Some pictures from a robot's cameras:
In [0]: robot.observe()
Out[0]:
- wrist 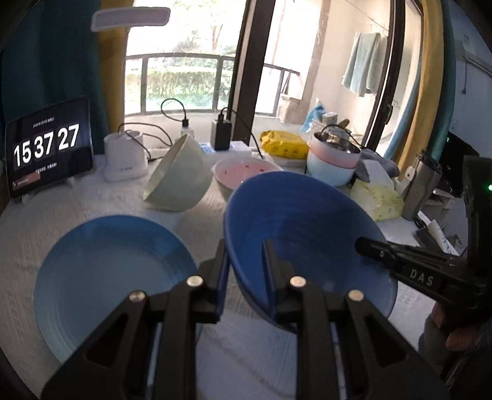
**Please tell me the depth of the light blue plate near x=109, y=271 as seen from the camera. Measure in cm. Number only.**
16.9

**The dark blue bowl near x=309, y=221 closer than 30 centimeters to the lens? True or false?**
true

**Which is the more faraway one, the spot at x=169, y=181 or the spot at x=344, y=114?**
spot at x=344, y=114

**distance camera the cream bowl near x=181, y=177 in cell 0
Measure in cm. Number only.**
22.7

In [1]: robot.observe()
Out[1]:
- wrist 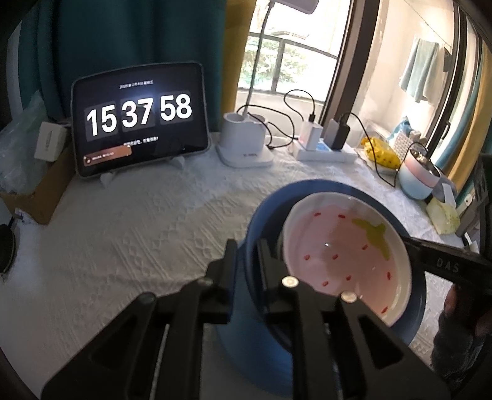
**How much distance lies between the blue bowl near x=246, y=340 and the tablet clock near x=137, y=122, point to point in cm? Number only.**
33.1

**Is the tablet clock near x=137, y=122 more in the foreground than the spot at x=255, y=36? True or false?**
true

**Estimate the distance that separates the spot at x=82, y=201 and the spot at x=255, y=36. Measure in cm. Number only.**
191.4

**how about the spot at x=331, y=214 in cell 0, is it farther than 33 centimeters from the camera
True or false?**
false

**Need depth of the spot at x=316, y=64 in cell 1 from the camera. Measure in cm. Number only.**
160.7

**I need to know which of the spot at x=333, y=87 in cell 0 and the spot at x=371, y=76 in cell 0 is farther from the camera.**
spot at x=333, y=87 in cell 0

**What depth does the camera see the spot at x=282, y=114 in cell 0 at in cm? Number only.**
212.3

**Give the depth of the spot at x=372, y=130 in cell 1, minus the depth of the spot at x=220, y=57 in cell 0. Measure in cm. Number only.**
41.3

